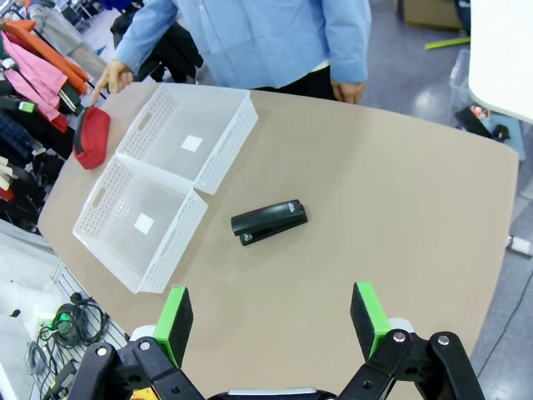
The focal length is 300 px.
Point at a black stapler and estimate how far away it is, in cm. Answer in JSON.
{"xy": [268, 222], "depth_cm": 46.4}
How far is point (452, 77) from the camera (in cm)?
135.2
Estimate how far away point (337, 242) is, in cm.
45.5
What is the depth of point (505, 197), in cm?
37.4
